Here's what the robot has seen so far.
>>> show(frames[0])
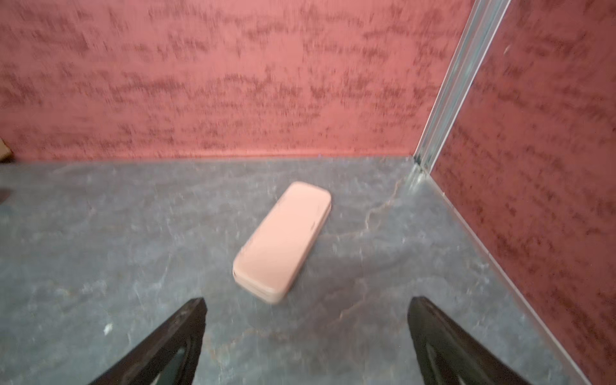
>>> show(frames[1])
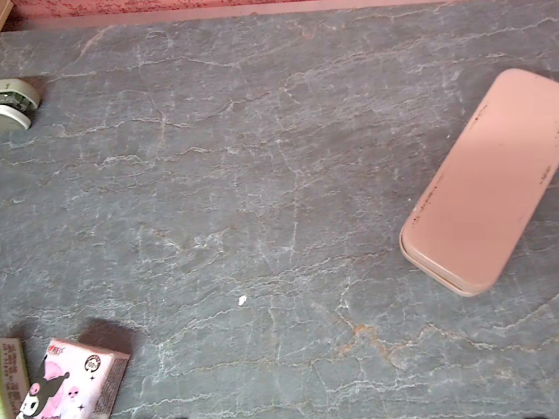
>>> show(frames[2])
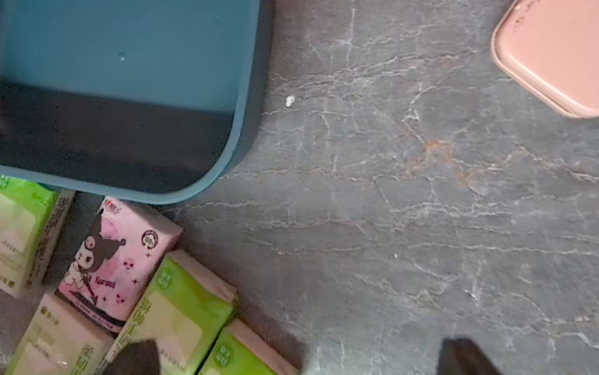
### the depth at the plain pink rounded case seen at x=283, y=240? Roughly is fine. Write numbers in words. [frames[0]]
ten inches

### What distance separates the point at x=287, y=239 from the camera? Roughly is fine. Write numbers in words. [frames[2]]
thirteen inches

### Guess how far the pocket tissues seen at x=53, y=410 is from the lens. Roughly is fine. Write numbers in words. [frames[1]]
eleven inches

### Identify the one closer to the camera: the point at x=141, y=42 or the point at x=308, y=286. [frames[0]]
the point at x=308, y=286

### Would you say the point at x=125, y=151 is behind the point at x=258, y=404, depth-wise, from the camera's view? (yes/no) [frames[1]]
yes

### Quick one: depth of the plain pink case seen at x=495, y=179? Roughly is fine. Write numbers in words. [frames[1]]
nine inches

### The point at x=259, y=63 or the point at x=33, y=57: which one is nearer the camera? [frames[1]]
the point at x=259, y=63

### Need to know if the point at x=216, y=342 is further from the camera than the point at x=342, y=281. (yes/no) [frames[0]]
no

